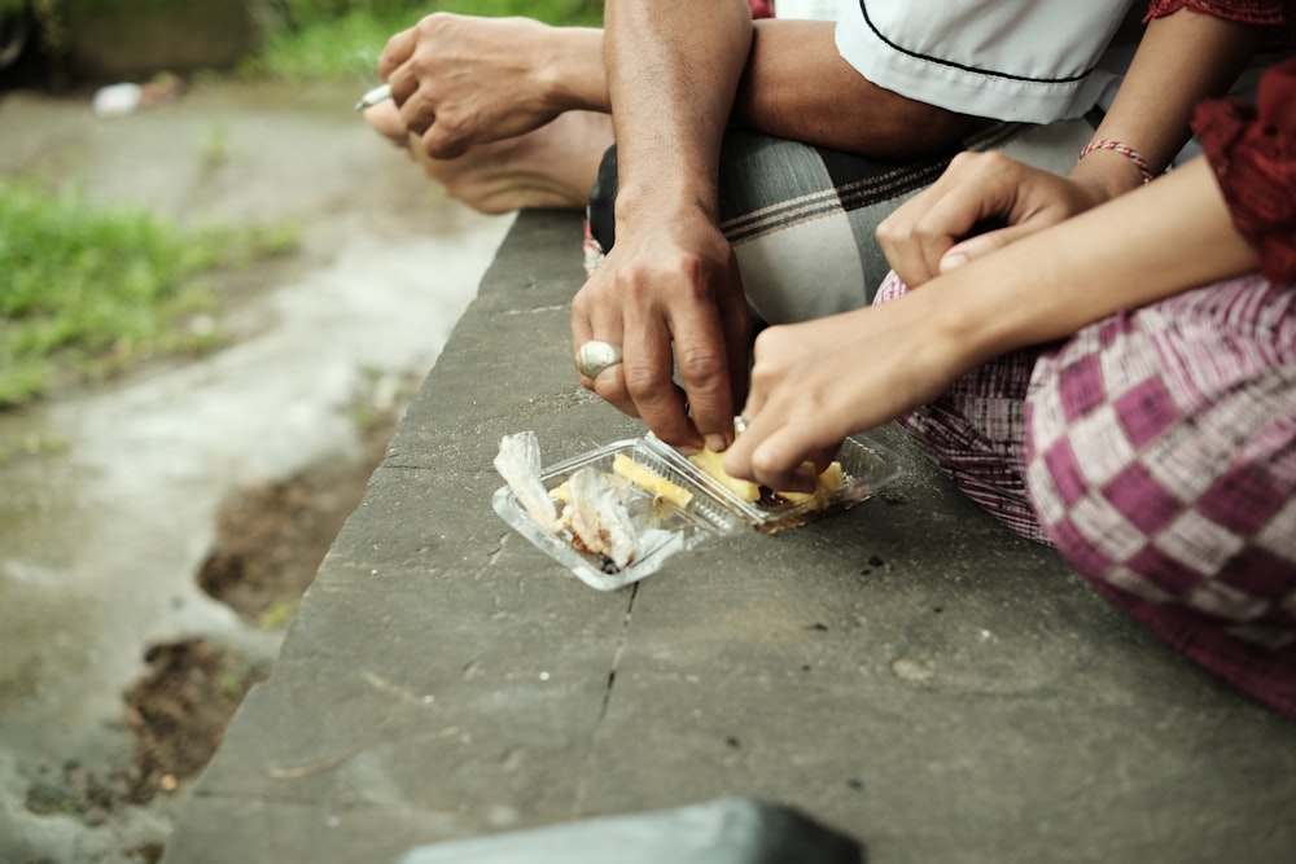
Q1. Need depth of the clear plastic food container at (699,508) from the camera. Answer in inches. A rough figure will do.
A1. roughly 43 inches

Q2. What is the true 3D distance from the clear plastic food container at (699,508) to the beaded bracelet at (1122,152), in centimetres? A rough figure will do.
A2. roughly 32 centimetres

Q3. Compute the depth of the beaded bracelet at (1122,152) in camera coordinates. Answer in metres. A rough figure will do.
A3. roughly 1.06 metres

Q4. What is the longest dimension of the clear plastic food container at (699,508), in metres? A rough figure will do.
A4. roughly 0.23 metres

